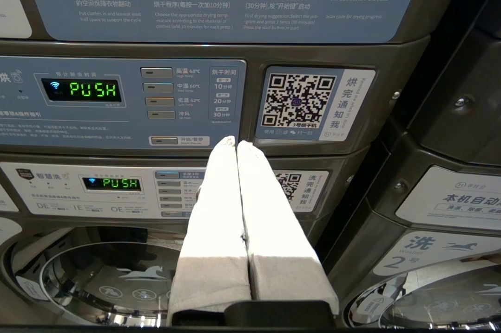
For a 1 in opening, is the QR code seen at (x=299, y=92) narrow enough? -> No
What is the Euclidean distance between the blue label seen at (x=250, y=21) and the QR code seen at (x=299, y=92)? Round it. Answer in a sentence. -> The QR code seen at (x=299, y=92) lies at a distance from the blue label seen at (x=250, y=21) of about 3 in.
In this picture, how far from the camera is the QR code seen at (x=299, y=92)? Round it. Answer in a sentence. -> The QR code seen at (x=299, y=92) is at a depth of 11 in.
Tell me the distance from the viewpoint to the blue label seen at (x=250, y=21). Round it. Answer in a sentence. -> The image puts the blue label seen at (x=250, y=21) at a depth of 9 in.
